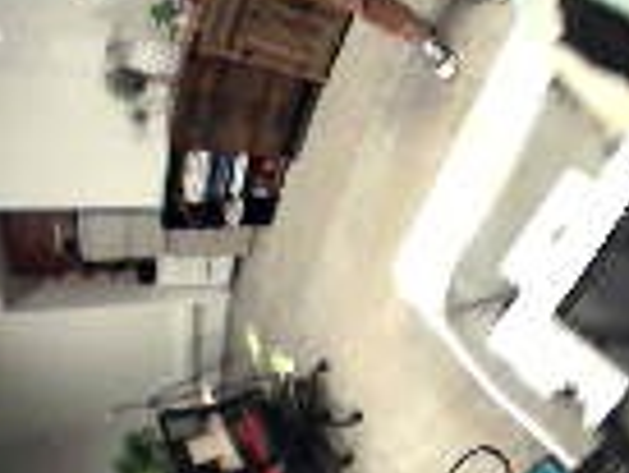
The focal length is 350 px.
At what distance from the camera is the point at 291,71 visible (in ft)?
6.24

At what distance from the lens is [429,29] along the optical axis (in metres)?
1.19

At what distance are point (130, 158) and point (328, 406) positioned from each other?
6.579 ft

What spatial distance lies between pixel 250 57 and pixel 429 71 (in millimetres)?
987

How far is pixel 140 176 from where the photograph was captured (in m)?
2.27

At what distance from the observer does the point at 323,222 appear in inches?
81.81

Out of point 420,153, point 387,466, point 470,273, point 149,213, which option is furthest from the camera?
point 149,213

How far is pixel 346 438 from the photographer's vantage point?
2.03 meters

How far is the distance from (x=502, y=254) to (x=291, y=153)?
2169 millimetres

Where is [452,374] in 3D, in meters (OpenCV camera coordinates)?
(0.527, 0.575, 1.279)

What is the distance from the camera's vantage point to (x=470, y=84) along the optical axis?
113.5 cm

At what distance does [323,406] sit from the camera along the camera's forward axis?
7.334 feet

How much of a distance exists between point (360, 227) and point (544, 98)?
1.62m

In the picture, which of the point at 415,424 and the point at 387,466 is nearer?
the point at 415,424

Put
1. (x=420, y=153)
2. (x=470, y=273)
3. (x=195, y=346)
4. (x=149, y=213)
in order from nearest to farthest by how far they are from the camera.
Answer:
(x=470, y=273), (x=420, y=153), (x=149, y=213), (x=195, y=346)

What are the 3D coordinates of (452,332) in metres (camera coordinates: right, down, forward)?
(0.094, 0.070, 0.227)

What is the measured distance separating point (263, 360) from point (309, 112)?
6.834 feet

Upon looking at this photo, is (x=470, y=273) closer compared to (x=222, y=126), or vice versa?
(x=470, y=273)

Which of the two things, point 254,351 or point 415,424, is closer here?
point 415,424

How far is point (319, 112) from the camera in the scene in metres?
2.11

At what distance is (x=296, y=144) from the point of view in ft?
7.46

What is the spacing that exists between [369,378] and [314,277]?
717mm

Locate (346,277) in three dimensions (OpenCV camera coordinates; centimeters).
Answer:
(16.7, 22.6, 189.3)
